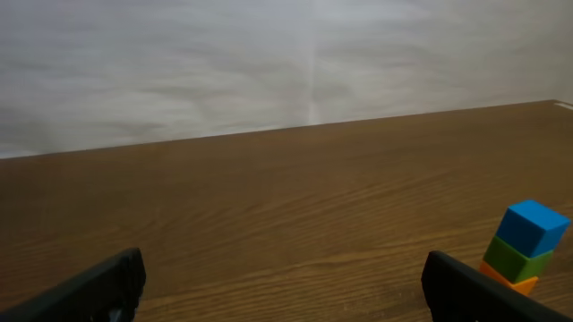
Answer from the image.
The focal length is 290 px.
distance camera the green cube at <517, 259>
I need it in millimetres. Approximately 240mm.
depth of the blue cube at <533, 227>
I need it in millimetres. Approximately 229mm.
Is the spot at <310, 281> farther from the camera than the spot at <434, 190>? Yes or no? No.
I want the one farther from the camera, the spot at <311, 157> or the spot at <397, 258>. The spot at <311, 157>.
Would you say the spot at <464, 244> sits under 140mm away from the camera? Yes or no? No.
